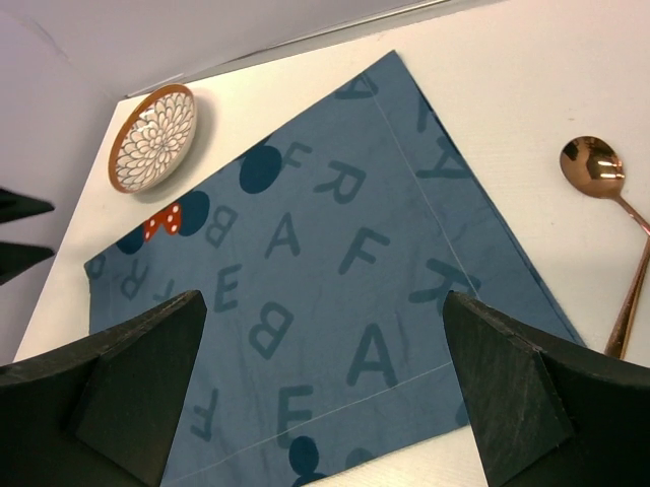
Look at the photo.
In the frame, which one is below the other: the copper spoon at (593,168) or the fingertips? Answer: the fingertips
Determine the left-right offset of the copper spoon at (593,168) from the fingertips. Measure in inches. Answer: right 9
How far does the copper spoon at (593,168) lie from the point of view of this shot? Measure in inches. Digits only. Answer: 12
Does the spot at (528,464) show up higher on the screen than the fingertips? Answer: no
